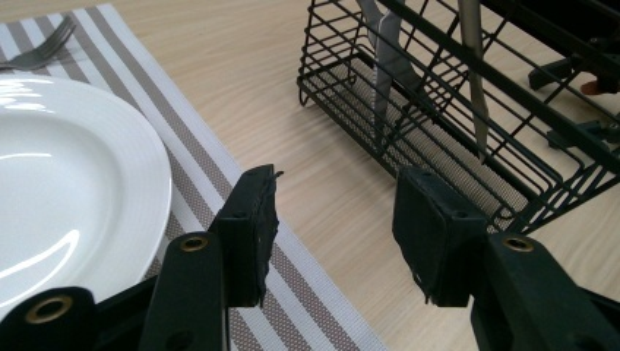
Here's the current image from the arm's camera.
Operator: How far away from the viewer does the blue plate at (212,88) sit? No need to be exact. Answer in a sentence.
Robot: I don't see the blue plate anywhere in the frame.
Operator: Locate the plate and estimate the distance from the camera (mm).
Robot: (66,182), 215 mm
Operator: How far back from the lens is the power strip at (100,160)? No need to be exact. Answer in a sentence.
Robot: I don't see a power strip.
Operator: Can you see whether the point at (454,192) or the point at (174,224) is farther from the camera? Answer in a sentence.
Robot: That's the point at (174,224).
